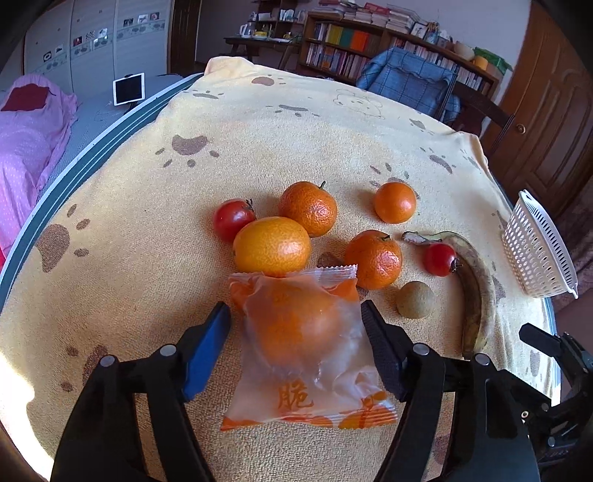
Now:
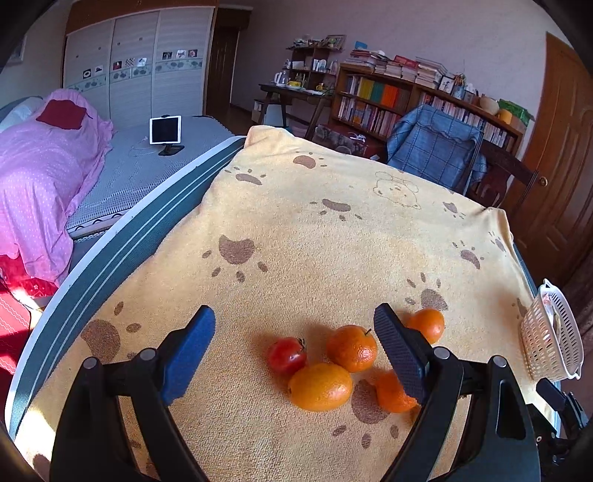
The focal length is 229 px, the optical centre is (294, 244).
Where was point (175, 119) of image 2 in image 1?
[138, 77]
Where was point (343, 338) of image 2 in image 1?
[293, 192]
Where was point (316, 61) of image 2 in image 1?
[283, 12]
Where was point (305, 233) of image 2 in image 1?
[259, 126]
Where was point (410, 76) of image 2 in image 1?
[380, 22]
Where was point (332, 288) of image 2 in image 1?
[287, 167]
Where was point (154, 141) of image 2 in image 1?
[118, 102]
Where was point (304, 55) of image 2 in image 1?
[271, 7]
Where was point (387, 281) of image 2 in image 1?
[347, 165]
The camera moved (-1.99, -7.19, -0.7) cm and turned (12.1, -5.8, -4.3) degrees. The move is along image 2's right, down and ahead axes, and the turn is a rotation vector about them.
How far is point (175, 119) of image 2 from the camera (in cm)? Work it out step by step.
In image 1: (138, 77)
Lens distortion: too large to triangulate
Depth by eye ≈ 102.6 cm
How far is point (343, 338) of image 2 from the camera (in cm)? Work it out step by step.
In image 1: (293, 192)
Lens distortion: too large to triangulate
Depth by eye ≈ 15.5 cm
